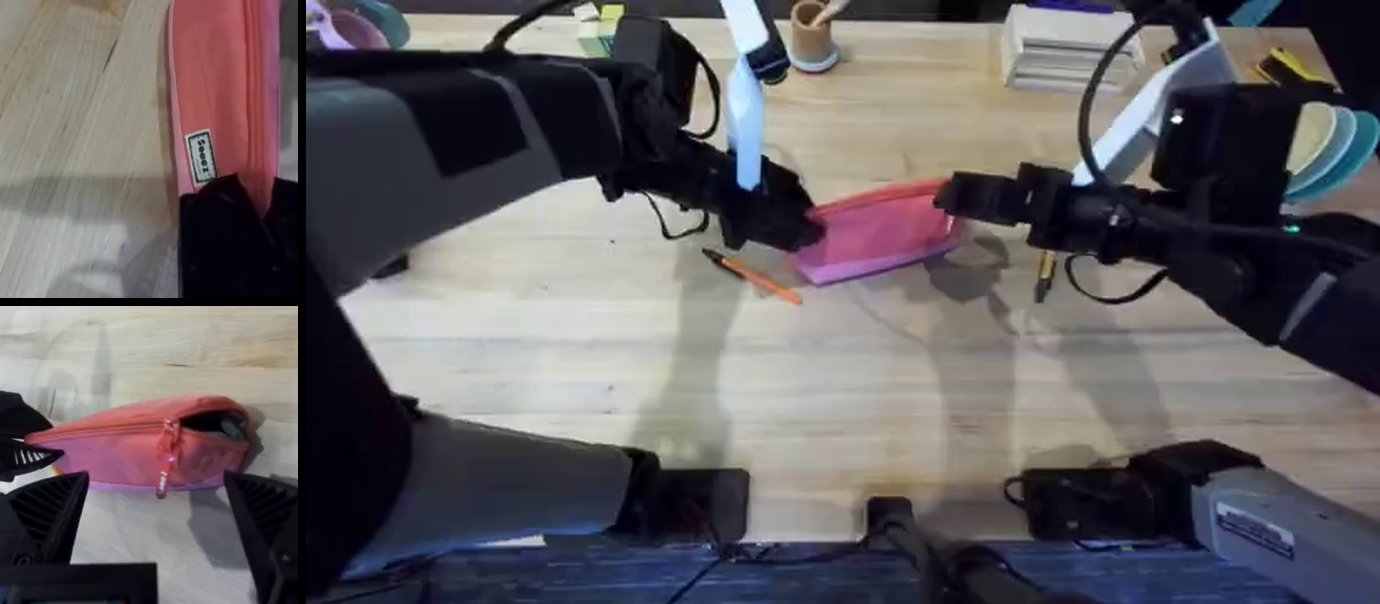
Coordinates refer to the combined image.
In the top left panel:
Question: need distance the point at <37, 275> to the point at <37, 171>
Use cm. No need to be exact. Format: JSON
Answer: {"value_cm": 7}

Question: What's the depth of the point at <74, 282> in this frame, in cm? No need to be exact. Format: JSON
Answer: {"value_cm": 24}

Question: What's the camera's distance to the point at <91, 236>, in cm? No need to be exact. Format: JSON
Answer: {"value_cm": 25}

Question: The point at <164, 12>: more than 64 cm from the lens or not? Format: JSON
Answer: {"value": false}

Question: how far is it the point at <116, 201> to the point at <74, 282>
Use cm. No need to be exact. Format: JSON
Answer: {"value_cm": 6}

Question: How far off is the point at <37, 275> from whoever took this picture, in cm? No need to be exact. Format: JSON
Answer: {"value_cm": 24}

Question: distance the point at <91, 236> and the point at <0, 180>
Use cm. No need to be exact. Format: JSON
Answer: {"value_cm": 8}

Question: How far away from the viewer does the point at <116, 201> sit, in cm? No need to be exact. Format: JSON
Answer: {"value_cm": 25}

